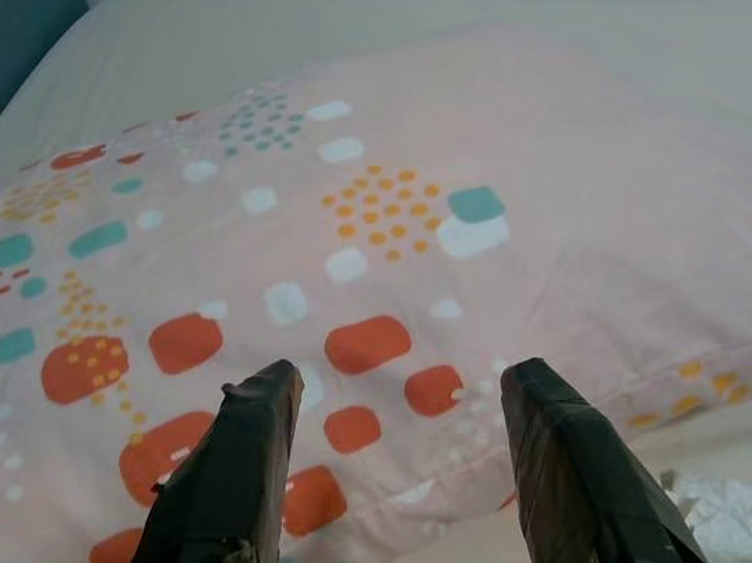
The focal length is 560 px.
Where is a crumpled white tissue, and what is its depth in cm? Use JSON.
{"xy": [723, 507], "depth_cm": 30.5}
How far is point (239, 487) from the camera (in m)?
0.07
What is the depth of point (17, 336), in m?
0.24
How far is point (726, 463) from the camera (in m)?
0.33
